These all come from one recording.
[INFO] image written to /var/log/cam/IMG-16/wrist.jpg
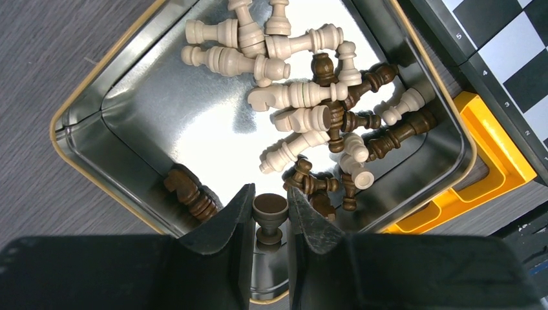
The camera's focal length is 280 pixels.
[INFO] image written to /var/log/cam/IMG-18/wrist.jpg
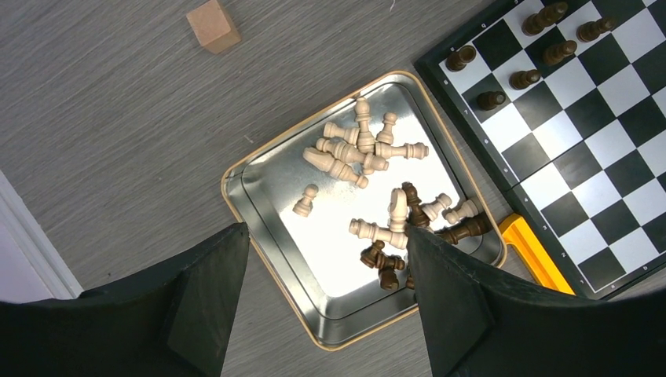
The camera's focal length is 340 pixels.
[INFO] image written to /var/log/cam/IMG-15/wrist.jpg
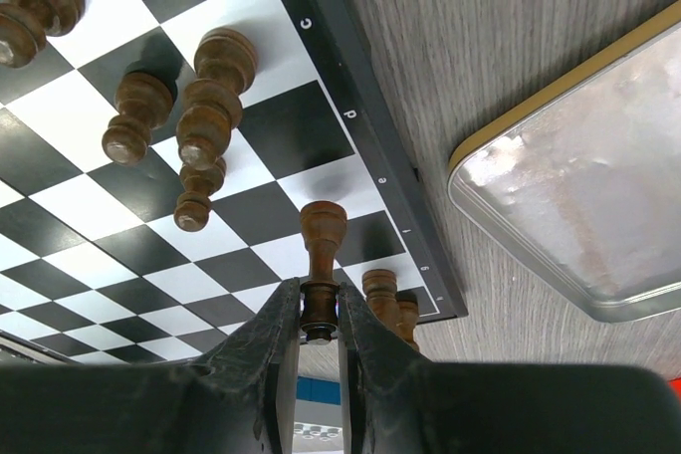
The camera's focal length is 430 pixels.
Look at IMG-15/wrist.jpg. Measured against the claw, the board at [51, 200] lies left.
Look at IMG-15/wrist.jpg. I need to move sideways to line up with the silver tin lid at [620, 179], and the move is 12.4 centimeters to the right.
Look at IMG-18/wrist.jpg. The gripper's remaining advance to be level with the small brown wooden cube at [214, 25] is 21.1 centimeters.
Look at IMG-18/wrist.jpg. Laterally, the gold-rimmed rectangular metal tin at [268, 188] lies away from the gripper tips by 6.0 centimeters to the left.
